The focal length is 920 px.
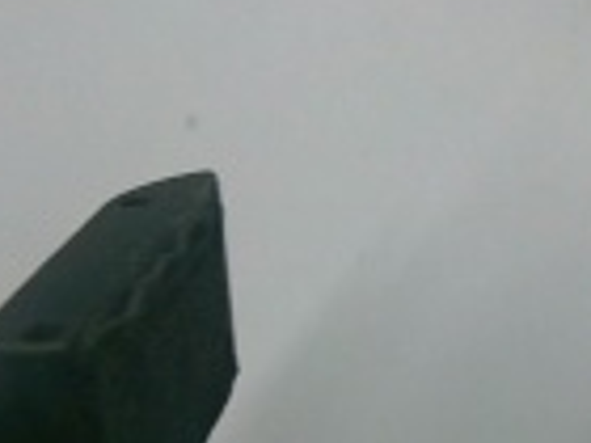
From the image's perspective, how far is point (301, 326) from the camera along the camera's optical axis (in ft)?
0.55

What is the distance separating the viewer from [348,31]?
219 mm

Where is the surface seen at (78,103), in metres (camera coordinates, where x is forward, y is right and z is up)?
(0.231, -0.050, 0.028)

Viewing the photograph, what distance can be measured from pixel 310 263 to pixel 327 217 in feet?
0.04

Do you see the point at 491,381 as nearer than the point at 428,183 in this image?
Yes

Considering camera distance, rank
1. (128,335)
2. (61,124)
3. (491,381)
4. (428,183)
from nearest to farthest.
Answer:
(128,335)
(491,381)
(428,183)
(61,124)

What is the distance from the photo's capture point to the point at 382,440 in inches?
5.84

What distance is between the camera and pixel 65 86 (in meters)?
0.24

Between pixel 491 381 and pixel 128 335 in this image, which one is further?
pixel 491 381

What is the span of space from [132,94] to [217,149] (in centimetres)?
3.3

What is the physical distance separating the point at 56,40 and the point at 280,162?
0.08m

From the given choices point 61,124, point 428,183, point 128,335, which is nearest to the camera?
point 128,335

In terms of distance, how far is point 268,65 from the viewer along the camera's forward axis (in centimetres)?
21.9

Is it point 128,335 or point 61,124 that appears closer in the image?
point 128,335

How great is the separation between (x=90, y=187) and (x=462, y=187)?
0.08 m

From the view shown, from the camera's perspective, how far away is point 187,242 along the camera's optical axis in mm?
94

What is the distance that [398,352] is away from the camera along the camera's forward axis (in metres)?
0.16

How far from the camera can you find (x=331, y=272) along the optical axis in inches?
6.88

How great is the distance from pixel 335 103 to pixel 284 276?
0.05 metres

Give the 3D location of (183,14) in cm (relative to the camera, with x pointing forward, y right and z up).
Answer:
(24.1, -2.7, 5.1)

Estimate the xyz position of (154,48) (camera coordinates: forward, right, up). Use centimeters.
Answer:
(23.6, -3.3, 4.2)

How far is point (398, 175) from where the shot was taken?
185 mm
